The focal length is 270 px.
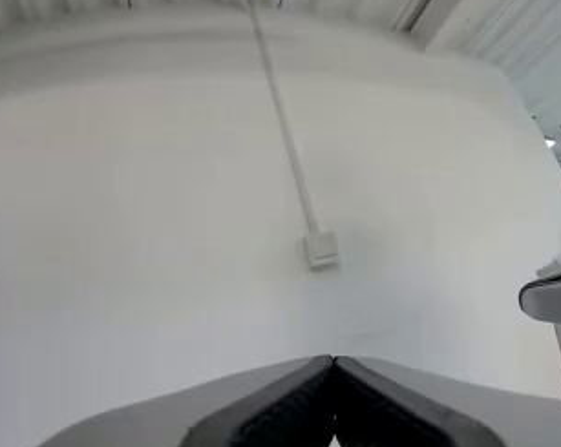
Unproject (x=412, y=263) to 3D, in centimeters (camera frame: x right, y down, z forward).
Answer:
(40.4, 12.8, 78.3)

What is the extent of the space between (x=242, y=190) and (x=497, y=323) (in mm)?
979

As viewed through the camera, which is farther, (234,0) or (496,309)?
(234,0)

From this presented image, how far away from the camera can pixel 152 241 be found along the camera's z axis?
675mm

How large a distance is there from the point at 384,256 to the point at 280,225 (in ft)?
1.060

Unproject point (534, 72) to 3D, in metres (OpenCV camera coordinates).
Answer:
(2.192, -1.394, 1.617)

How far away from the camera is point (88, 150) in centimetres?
72.5

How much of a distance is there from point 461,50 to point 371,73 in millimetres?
1039

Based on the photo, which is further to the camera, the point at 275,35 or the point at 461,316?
the point at 275,35

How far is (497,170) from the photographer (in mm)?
1050

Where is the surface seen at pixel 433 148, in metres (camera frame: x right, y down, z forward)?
(0.623, -0.315, 0.996)

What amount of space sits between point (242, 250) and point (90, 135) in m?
0.568

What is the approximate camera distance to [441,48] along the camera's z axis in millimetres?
1334

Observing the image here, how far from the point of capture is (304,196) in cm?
80.0

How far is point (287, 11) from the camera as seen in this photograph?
1.162m

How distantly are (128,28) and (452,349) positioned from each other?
5.424ft

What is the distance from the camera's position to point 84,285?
0.605 m

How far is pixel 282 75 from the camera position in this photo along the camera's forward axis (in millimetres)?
971

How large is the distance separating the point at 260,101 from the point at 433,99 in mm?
860

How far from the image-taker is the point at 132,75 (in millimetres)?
845

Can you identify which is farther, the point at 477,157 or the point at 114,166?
the point at 477,157
